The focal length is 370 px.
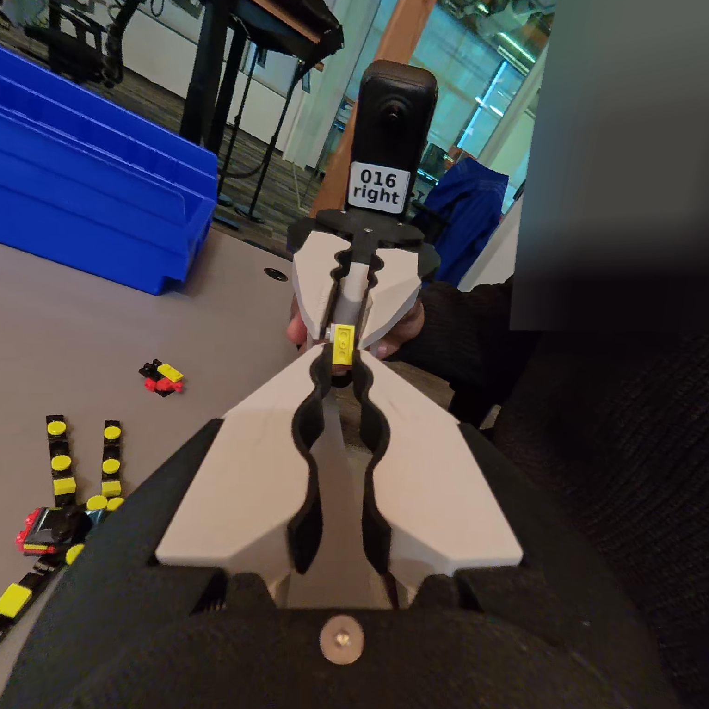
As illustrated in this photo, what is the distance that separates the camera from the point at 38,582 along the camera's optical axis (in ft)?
0.457

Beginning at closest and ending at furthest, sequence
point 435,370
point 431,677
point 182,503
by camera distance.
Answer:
point 431,677 → point 182,503 → point 435,370

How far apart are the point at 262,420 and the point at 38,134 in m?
0.308

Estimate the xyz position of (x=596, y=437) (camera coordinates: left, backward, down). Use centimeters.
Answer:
(-15.2, -23.3, 5.4)

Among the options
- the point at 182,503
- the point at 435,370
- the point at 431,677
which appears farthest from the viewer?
the point at 435,370

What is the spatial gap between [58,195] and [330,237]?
228 millimetres

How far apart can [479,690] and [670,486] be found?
19.4cm

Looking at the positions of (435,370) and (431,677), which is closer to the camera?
(431,677)

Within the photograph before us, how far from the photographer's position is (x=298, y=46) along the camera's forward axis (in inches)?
56.85

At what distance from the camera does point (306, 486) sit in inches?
2.94

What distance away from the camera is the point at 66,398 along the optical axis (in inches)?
8.78

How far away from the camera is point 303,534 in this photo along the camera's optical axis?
6.6 cm

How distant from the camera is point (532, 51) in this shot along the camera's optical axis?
14.402 feet

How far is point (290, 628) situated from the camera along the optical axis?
1.87 inches

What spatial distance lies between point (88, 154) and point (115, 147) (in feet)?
0.698

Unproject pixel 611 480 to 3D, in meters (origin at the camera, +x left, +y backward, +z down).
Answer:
(-0.146, -0.209, 0.074)

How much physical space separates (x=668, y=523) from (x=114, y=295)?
412mm

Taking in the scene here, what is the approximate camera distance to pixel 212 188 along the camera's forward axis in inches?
19.26

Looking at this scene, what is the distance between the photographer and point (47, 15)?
3.417m

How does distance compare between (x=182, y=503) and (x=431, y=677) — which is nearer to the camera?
(x=431, y=677)

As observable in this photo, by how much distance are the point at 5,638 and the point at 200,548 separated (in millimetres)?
144

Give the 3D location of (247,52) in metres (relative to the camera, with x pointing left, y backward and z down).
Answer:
(1.390, -5.129, -3.810)
